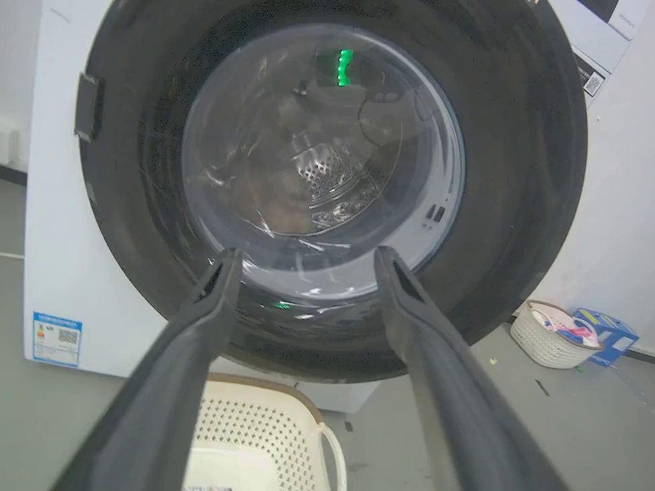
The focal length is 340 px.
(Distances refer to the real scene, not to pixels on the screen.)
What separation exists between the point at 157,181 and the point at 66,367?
1.377 feet

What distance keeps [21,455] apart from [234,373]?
305mm

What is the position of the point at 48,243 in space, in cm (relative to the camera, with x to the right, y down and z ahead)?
(-35.6, -0.2, 39.9)

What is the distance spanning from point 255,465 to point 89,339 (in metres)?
0.336

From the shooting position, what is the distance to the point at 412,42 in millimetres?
339

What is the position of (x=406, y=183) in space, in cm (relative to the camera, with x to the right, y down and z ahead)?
(10.6, -8.3, 45.0)

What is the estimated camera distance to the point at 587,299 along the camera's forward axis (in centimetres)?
150.5

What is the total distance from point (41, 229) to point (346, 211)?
392 mm

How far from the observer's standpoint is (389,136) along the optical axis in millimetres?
425

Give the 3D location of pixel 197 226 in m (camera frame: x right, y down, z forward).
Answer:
(-0.166, -0.024, 0.416)

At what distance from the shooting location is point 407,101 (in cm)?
39.0

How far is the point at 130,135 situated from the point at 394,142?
306 mm

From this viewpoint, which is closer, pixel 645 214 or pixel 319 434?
pixel 319 434

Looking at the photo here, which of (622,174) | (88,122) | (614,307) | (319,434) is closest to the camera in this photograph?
(88,122)

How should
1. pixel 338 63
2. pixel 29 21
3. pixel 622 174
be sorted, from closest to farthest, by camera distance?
pixel 338 63
pixel 29 21
pixel 622 174

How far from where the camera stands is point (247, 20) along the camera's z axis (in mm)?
307

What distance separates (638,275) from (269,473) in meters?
1.748

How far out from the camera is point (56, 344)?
0.486 meters

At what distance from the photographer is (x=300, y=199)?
461 mm

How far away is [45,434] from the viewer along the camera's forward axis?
0.455m

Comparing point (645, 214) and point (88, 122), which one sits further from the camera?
point (645, 214)

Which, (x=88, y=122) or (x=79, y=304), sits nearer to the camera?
(x=88, y=122)

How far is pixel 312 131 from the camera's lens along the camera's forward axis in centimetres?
41.5
